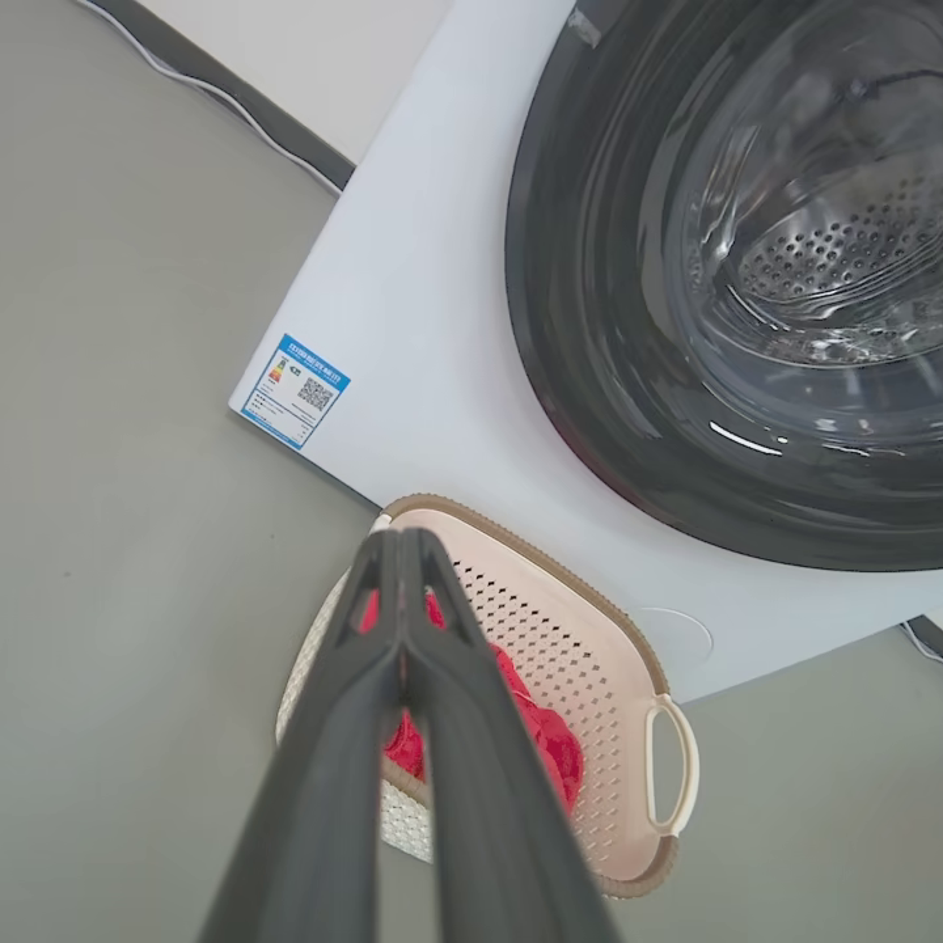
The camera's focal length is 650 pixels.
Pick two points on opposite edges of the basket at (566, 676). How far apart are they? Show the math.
Physical size ≈ 29.9 cm
Edge pixels: (457, 504), (676, 849)
Size in the image = sqrt((676 - 457)^2 + (849 - 504)^2) = 409 px
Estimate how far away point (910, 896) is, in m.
0.822
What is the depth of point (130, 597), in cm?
49.6
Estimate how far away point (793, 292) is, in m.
0.461
